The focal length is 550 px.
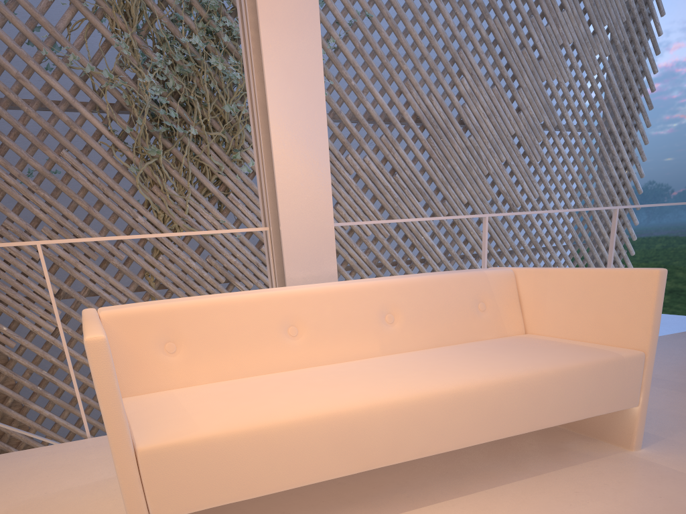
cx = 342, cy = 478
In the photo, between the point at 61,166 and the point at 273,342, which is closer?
the point at 273,342

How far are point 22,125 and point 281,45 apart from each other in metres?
1.64

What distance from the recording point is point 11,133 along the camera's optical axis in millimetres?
2337

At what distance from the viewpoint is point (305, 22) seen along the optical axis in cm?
128

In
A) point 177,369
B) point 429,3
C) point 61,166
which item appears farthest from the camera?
point 429,3

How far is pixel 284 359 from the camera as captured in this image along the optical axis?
1102 mm

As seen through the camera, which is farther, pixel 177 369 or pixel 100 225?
pixel 100 225

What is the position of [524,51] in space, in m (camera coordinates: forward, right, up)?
(3.40, 1.12, 2.64)

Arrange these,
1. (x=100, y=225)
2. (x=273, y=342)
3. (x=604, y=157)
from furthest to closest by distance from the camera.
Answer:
(x=604, y=157)
(x=100, y=225)
(x=273, y=342)

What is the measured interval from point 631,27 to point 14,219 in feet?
13.7

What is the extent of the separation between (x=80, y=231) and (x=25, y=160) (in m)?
0.32

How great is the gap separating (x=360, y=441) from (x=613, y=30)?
4477mm

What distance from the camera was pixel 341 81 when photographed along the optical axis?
4.10m

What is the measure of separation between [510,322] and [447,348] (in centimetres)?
24

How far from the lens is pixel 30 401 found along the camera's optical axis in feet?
8.62

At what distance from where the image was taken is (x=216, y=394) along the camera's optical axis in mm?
916

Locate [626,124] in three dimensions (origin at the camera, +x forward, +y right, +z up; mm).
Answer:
(4139, 2126, 2658)

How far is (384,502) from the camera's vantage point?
98cm

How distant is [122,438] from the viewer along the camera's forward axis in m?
0.70

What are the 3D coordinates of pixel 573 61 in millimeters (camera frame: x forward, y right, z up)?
(3613, 1508, 2737)

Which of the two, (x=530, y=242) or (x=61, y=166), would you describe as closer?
(x=61, y=166)

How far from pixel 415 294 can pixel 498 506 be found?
0.54 m

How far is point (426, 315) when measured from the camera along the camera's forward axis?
1.22 metres
